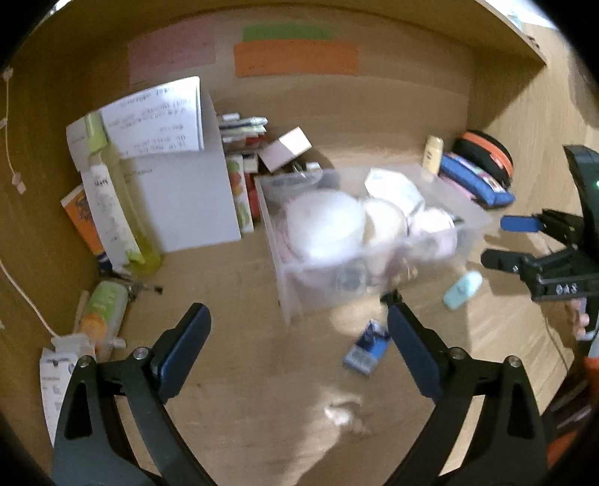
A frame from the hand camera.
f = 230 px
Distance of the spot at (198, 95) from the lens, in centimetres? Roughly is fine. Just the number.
15
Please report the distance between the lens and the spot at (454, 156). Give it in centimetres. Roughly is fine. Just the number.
39
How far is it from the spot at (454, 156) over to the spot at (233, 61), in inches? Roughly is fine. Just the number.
18
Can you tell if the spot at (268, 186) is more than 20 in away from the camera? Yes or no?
no
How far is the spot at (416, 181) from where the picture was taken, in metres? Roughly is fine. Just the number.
0.33
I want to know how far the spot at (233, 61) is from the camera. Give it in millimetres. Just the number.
261
